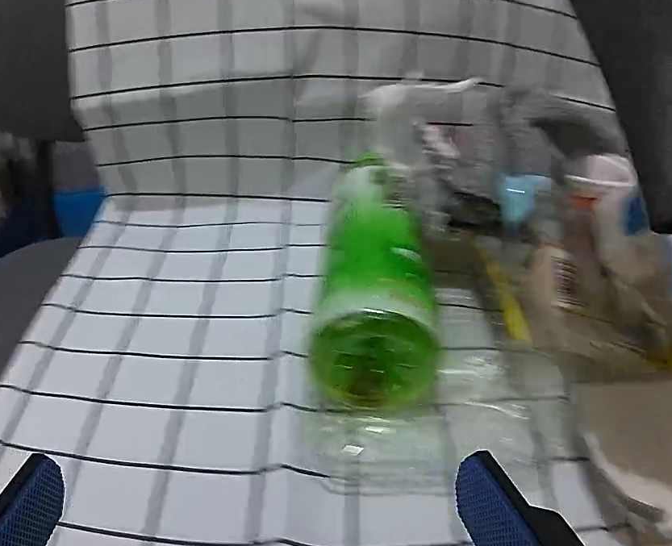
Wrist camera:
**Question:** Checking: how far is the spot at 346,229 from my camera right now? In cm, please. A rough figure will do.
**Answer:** 26

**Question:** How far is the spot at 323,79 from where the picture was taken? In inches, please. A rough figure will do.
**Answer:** 14

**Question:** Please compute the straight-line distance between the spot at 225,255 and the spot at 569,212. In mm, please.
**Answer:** 235

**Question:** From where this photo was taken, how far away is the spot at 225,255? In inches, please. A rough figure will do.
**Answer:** 14

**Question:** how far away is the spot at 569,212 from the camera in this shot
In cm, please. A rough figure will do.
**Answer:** 26

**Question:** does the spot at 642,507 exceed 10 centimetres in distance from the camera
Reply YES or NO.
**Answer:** YES

